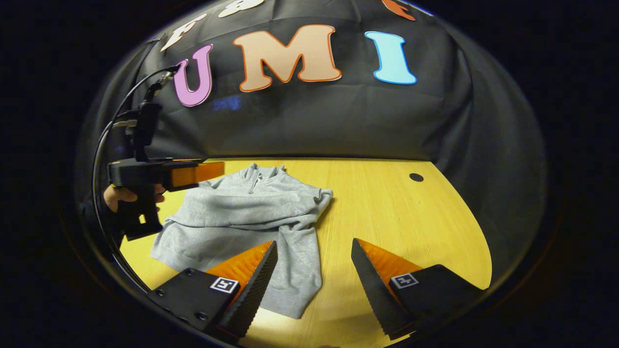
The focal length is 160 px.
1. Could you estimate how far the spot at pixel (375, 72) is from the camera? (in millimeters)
~403 mm
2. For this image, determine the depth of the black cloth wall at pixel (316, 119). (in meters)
~0.537 m
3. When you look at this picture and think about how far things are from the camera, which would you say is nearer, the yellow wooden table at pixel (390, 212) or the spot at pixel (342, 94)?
the yellow wooden table at pixel (390, 212)
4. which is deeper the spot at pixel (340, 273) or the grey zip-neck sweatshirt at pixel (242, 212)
the grey zip-neck sweatshirt at pixel (242, 212)
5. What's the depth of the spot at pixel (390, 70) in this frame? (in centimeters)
~38.6 cm
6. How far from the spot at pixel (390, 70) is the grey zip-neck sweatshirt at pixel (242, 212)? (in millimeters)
~685 mm
